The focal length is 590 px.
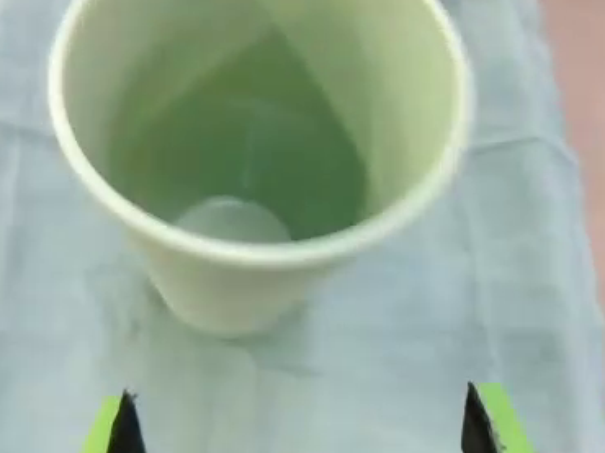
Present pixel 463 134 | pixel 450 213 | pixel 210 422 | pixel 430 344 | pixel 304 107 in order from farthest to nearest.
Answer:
pixel 450 213
pixel 430 344
pixel 210 422
pixel 304 107
pixel 463 134

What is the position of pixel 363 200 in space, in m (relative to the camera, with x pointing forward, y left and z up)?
(0.185, -0.019, 0.008)

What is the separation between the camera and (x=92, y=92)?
0.13m

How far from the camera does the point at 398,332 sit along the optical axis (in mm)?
267

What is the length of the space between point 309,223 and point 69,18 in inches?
5.97

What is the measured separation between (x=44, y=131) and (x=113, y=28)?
0.16 metres

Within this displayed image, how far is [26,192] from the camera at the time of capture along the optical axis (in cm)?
25.6

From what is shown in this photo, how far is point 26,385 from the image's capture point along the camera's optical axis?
0.751 feet

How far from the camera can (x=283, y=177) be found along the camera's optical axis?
239mm

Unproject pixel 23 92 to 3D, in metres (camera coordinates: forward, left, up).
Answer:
(0.270, 0.140, 0.066)

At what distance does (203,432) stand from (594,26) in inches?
14.43

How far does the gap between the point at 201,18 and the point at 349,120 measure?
0.180ft

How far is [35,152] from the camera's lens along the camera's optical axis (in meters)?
0.26

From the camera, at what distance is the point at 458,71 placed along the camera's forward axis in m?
0.12

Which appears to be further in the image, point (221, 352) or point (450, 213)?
point (450, 213)

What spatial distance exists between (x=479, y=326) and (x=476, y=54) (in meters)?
0.16

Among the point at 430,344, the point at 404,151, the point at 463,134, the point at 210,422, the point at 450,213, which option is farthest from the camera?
the point at 450,213

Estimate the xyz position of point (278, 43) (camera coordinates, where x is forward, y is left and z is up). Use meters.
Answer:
(0.167, 0.007, 0.053)

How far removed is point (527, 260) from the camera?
280 mm

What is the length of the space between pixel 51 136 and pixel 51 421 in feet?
0.43

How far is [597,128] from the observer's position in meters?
0.34

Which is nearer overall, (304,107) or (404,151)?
(404,151)

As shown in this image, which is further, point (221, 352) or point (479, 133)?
point (479, 133)
